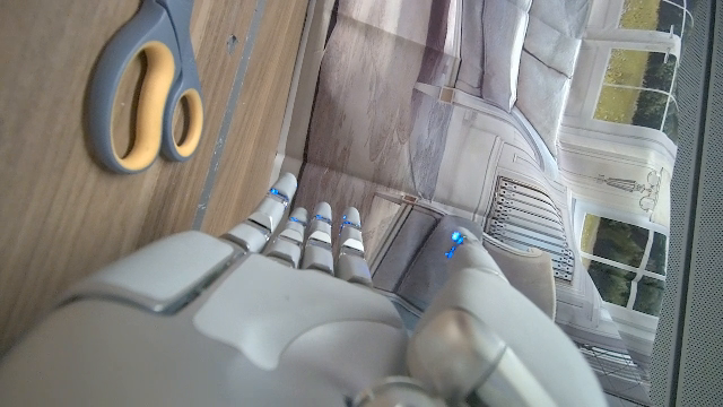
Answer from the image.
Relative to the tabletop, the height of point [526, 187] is forty-five centimetres.
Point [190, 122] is zero centimetres above the tabletop.
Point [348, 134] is twelve centimetres above the tabletop.
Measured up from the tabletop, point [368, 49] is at twelve centimetres.
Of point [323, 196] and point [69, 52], point [323, 196] is higher.
